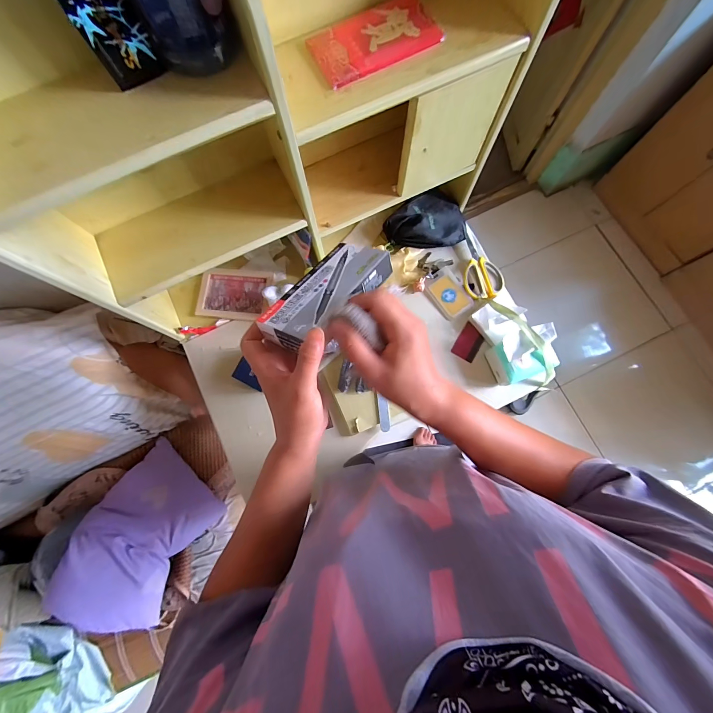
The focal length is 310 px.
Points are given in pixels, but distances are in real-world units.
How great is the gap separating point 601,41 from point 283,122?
5.220 ft

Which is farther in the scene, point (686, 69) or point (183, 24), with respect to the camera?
point (686, 69)

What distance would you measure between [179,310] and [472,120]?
72.9 cm

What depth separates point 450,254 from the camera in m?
0.773

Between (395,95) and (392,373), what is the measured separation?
1.323ft

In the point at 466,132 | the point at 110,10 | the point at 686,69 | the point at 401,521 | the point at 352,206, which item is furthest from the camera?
the point at 686,69

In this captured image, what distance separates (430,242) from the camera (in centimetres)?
74.5

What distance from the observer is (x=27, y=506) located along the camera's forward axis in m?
0.917

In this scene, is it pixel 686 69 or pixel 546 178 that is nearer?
pixel 686 69

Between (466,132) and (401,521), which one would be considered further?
(466,132)

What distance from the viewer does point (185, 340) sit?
0.741 m

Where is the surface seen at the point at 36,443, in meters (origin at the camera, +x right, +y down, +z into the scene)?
(-0.777, 0.212, 0.763)

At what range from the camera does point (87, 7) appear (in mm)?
291

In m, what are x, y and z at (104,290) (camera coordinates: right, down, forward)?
(-0.416, -0.108, 0.519)

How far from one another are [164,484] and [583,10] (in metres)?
2.372

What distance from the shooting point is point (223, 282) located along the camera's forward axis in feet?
2.499

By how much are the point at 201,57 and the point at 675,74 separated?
5.968 ft

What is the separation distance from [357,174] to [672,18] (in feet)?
4.332

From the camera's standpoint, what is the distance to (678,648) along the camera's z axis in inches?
5.45

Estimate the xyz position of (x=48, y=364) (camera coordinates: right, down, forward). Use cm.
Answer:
(-69.2, 1.7, 70.5)

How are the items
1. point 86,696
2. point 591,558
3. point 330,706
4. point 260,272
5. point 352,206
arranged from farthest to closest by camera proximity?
point 86,696 → point 260,272 → point 352,206 → point 591,558 → point 330,706

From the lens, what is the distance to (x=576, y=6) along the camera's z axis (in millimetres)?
1340

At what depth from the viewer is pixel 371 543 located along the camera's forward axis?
0.716 ft
